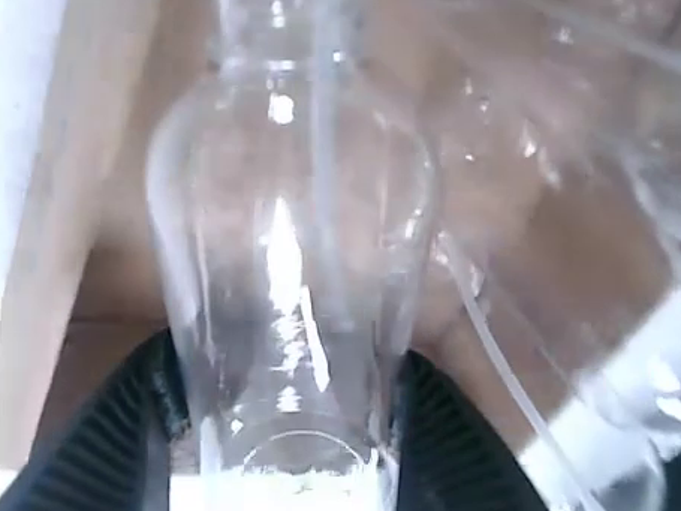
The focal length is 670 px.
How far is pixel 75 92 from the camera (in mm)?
138

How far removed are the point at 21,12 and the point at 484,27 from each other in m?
0.105

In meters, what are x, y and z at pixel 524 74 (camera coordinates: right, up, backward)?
(0.049, 0.048, -0.186)

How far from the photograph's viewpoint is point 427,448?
0.105 m

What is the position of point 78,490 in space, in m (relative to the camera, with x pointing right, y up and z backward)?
(-0.036, -0.033, -0.091)

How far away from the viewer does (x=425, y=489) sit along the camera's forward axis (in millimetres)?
97

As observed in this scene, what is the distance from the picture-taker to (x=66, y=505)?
8.8cm

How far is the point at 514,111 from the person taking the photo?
0.630 feet

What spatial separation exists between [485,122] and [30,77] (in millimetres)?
115

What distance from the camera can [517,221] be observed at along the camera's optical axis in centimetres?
21.6

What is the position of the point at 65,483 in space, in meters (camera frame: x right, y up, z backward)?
(-0.039, -0.032, -0.091)

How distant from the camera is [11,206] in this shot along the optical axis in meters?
0.153

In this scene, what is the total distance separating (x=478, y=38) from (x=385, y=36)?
0.029 metres

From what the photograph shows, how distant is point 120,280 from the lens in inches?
6.77

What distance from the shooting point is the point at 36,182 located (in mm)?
147
